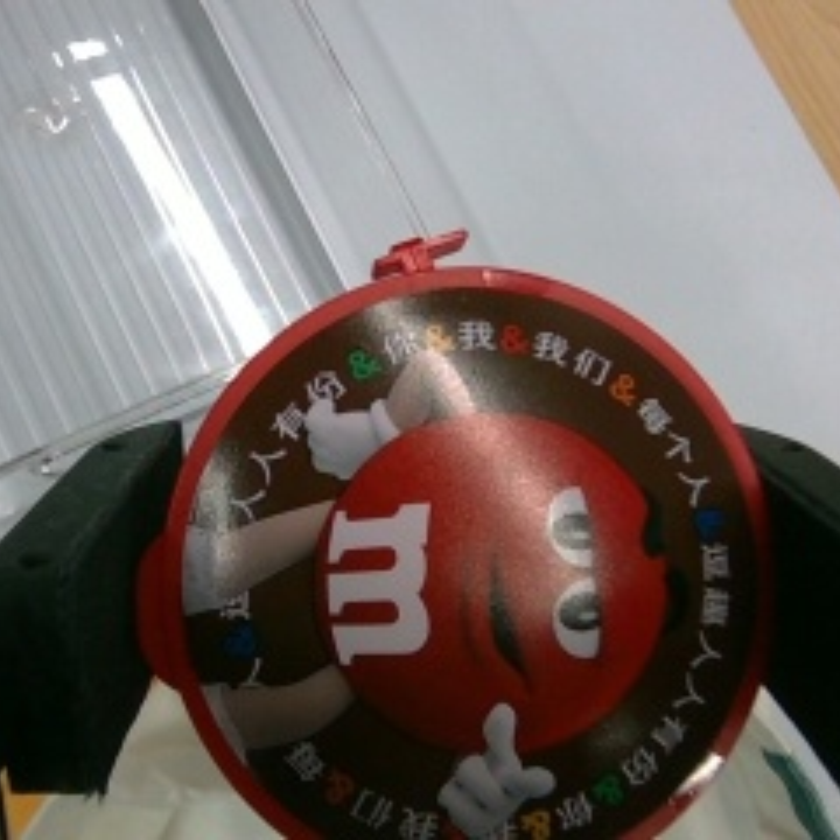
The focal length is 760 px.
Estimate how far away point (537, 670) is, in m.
0.07
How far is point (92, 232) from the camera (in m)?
0.27
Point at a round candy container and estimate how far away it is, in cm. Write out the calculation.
Position in the image: (460, 565)
Edge pixels: (166, 539), (761, 539)
Span in pixels = 761 - 166 = 595 px
Real span: about 5.5 cm
Depth = focal length * real span / span in pixels = 760 * 5.5 / 595 = 7.0 cm
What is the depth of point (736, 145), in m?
0.34
